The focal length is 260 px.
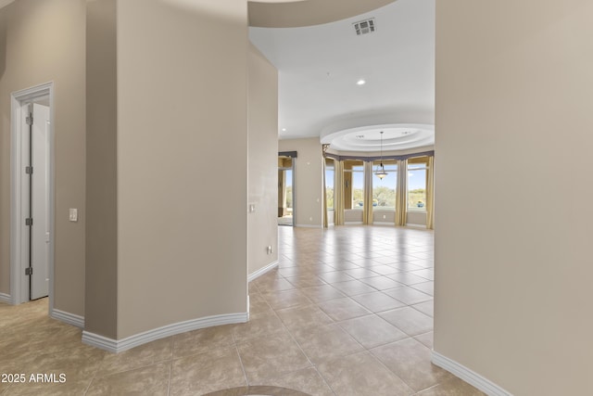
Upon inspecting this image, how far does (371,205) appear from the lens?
37.9 feet

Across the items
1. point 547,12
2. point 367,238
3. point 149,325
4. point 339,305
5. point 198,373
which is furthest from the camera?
point 367,238

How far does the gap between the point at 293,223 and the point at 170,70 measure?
27.3 feet

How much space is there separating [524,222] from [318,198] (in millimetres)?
8541

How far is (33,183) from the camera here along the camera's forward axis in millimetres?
3025

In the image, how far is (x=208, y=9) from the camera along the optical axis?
8.02 ft

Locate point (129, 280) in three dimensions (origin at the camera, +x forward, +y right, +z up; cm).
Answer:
(214, -139, -69)

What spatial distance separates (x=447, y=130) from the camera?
1.87 metres

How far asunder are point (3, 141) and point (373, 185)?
11.0 meters

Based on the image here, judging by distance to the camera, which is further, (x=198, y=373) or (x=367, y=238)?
(x=367, y=238)

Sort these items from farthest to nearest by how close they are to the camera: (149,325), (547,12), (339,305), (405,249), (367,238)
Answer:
(367,238)
(405,249)
(339,305)
(149,325)
(547,12)

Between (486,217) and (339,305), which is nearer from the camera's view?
(486,217)

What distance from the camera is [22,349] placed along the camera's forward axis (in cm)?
211

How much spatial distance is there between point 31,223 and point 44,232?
167mm

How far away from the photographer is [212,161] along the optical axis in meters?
2.49

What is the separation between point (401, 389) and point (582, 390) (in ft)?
2.91

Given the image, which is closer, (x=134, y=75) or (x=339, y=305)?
(x=134, y=75)

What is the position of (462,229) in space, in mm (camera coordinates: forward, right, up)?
(1789, 1157, -219)

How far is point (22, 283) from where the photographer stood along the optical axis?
297 centimetres

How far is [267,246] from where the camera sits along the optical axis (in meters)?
4.37

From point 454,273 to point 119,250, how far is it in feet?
8.48

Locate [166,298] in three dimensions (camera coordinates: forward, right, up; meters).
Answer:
(2.31, -1.17, -0.90)

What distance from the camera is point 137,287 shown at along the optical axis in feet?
7.17
